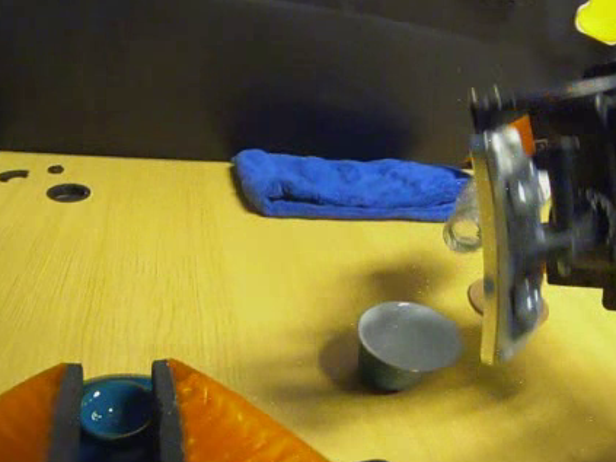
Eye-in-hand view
**If I'm looking through this camera, how far away is the wooden table located at (107, 277)? Use a full sentence.**
The scene depth at the wooden table located at (107, 277) is 38.2 cm.

**I need the actual distance from the teal teacup lid located at (115, 405) to the folded blue towel located at (347, 185), not the on-screen one. Use a full sentence.**
Between the teal teacup lid located at (115, 405) and the folded blue towel located at (347, 185), the distance is 55.9 cm.

**Please compare the teal teacup lid located at (115, 405) and the open teacup located at (405, 343) and say which is nearer to the camera. Use a full sentence.**
Between the teal teacup lid located at (115, 405) and the open teacup located at (405, 343), the lens is nearest to the teal teacup lid.

**Is it the case that the point at (115, 114) is closer to the camera than the point at (185, 159)?**
Yes.

**Estimate, in the real 3D scene, the distance from the wooden table located at (107, 277) to the open teacup located at (405, 343). Use a full sentence.**
The wooden table located at (107, 277) and the open teacup located at (405, 343) sit about 26.1 cm from each other.

